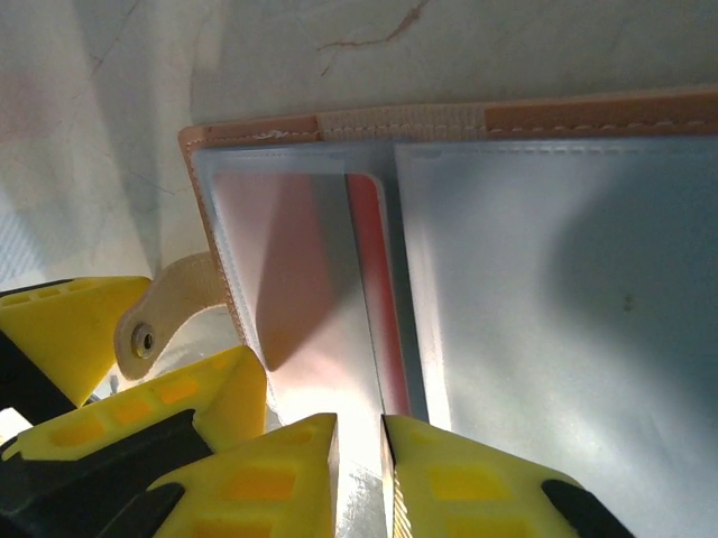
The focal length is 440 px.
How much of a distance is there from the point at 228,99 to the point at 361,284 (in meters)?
0.063

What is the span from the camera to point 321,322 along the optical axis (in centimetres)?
11.4

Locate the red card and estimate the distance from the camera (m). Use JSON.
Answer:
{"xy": [376, 281], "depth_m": 0.094}

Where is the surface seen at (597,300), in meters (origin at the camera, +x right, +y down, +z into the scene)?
(0.036, 0.004, 0.065)

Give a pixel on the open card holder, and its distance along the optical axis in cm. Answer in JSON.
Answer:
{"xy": [527, 118], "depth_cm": 6.4}

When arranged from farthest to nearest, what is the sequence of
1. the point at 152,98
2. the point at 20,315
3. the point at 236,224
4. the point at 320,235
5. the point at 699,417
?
1. the point at 20,315
2. the point at 152,98
3. the point at 236,224
4. the point at 320,235
5. the point at 699,417

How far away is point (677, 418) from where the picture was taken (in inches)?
2.54

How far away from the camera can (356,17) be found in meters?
0.083

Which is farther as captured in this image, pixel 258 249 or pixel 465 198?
pixel 258 249

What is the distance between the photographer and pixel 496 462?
6.9 centimetres

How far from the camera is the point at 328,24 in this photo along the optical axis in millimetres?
88

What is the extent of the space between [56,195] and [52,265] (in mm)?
100

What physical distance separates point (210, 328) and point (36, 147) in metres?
0.148

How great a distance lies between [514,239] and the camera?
0.069 meters

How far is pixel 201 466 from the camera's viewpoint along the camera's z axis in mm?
69

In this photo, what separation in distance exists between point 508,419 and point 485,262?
0.034 metres

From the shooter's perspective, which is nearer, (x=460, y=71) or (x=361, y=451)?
(x=460, y=71)

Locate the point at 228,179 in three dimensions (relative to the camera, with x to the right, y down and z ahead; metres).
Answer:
(-0.032, -0.023, 0.114)

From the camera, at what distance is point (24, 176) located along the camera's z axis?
0.271 metres
